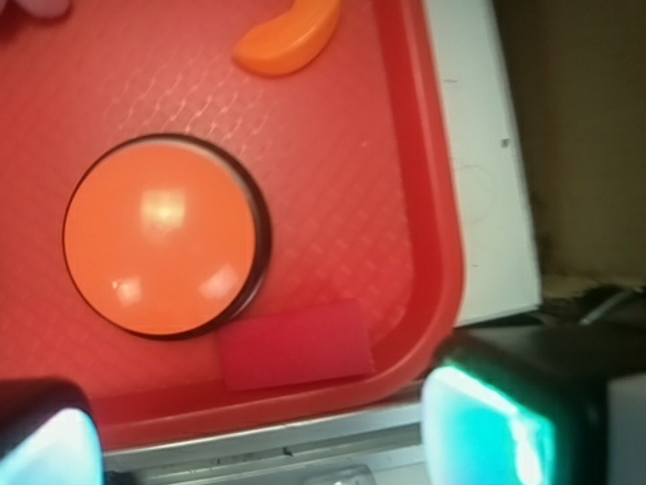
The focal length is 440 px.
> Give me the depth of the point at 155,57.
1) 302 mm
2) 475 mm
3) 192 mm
3
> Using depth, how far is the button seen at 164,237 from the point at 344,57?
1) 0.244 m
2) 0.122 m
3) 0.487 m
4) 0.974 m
2
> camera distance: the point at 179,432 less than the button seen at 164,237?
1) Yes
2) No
2
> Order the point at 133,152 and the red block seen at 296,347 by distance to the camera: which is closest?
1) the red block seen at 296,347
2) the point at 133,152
2
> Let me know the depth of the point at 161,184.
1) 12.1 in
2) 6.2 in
2
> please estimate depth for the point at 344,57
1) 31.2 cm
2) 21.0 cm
2
